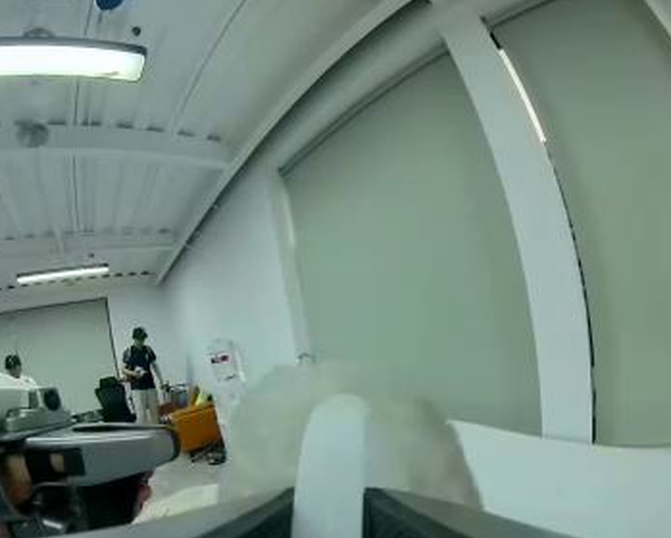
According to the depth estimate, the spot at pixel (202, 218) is 10.4 feet from the camera.
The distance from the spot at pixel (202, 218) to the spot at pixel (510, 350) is 10.5 feet.
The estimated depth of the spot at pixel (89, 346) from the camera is 11.9 feet.
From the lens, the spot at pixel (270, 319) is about 7.3 feet away.
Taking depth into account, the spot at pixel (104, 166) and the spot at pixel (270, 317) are 6.0 feet apart.
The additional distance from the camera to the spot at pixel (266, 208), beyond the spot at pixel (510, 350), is 3.7 feet.
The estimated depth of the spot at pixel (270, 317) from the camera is 7.3 feet.
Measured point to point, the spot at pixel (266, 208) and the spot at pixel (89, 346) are 12.7 feet apart.
